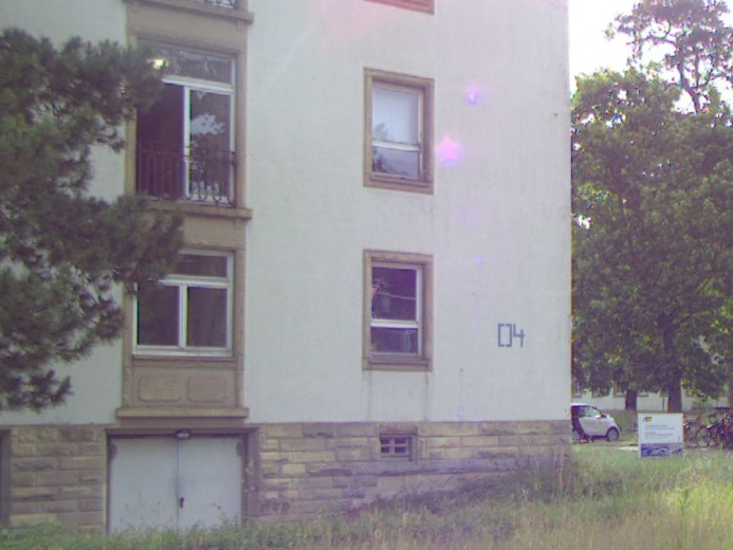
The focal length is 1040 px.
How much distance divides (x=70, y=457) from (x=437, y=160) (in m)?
8.94

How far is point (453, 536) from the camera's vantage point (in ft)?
29.5

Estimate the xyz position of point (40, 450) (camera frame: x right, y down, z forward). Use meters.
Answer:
(-5.34, 2.82, 17.72)

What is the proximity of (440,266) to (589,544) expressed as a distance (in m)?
13.1

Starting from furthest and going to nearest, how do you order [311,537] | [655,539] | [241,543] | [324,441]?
[324,441]
[241,543]
[311,537]
[655,539]

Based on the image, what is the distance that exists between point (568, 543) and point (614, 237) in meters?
29.0

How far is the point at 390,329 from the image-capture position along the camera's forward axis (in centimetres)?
2410

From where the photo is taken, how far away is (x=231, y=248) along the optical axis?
1944 cm

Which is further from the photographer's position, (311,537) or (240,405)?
(240,405)

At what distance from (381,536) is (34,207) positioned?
606cm

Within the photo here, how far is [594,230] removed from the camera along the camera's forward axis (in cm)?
3386

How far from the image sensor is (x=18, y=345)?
35.2ft

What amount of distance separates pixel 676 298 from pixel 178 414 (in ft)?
66.6

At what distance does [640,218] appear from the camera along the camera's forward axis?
33.6m

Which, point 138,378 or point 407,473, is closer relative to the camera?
point 138,378

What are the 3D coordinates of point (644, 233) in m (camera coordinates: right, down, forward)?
(10.94, -1.60, 40.16)

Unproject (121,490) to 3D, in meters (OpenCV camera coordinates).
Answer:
(-4.26, 3.65, 18.60)

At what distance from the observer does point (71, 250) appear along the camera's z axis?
12381 millimetres

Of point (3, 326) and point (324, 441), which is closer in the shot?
point (3, 326)

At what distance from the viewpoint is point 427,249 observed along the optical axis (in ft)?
69.3

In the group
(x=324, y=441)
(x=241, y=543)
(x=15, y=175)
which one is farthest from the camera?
(x=324, y=441)

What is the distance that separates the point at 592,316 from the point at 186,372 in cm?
1841

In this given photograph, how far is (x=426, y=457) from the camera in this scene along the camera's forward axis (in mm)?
20623
